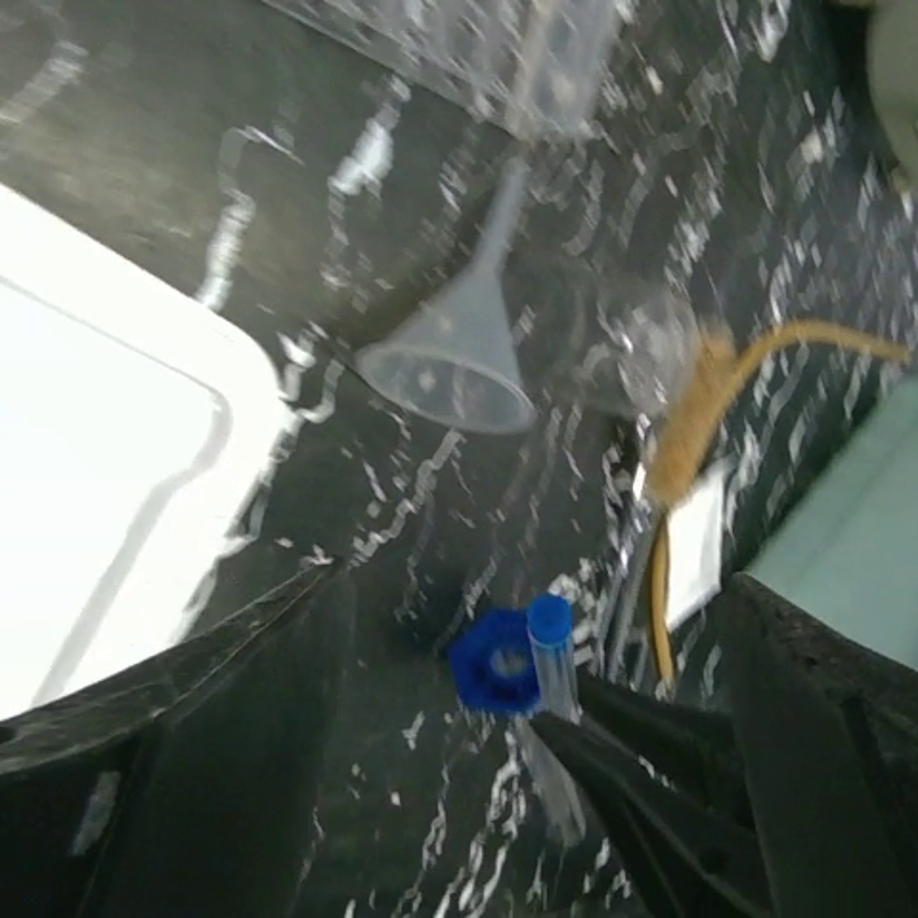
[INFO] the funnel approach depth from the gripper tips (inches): 6.3
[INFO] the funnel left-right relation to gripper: left
